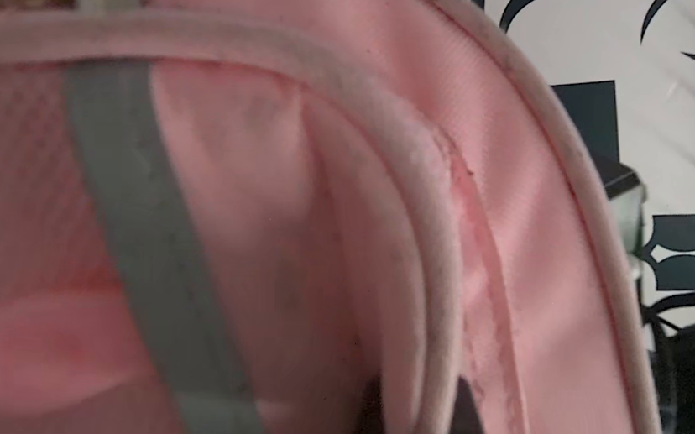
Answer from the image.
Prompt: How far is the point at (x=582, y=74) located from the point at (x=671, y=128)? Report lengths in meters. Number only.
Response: 0.120

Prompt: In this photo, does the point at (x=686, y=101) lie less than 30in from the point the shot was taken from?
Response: Yes.

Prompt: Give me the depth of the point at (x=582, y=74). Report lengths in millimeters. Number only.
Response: 636

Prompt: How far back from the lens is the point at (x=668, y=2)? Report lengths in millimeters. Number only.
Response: 573

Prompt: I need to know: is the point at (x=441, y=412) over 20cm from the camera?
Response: No.

